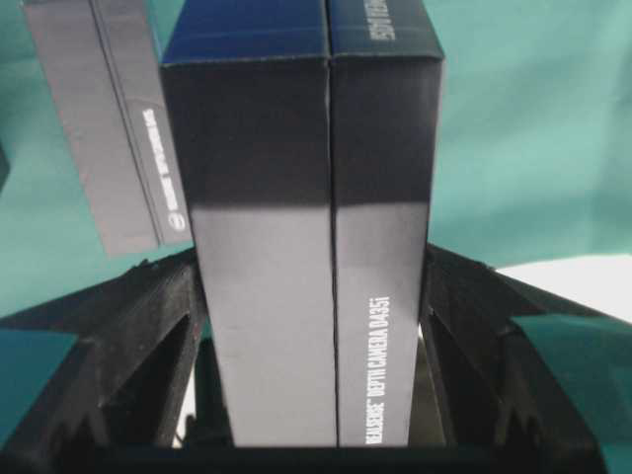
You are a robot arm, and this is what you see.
Operator: Does the camera see the spot at pixel <51, 376> from a shorter distance than the spot at pixel <458, 400>?
[A] No [B] Yes
Robot: B
Operator: Under 12 inches from the camera, the spot at pixel <447, 136>?
[A] No [B] Yes
Robot: A
Operator: Need depth of the spot at pixel <30, 279> from the camera.
[A] 9.0 inches [B] 36.3 inches [C] 18.1 inches
Robot: C
Operator: In terms of distance from the camera, by what margin does the spot at pixel <134, 304> exceed the spot at pixel <47, 366>?
[A] 1.1 inches [B] 0.5 inches
Robot: A
Operator: Please compute the straight-line distance between the spot at pixel <47, 366> and the spot at pixel <51, 376>. [inches]
Robot: 0.1 inches.
Operator: How far back from the lens is the spot at pixel <476, 254>?
[A] 10.2 inches [B] 21.2 inches
Robot: B
